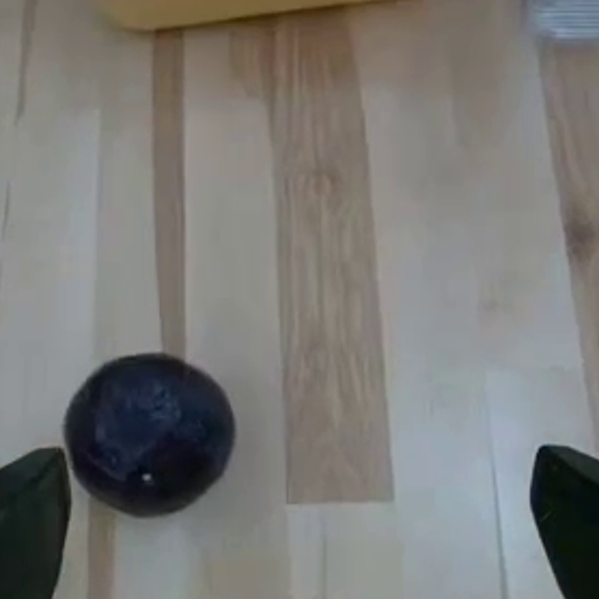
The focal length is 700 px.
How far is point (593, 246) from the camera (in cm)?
32.1
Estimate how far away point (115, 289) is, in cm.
33.4
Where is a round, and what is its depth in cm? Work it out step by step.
Location: (149, 432)
Endpoints: (72, 397), (222, 472)
Apparent size = √((222 - 72)² + (472 - 397)²) = 168 px
Physical size ≈ 6.5 cm
Depth = focal length × physical size / apparent size = 700 × 6.5 / 168 = 27.1 cm
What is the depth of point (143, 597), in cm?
29.9
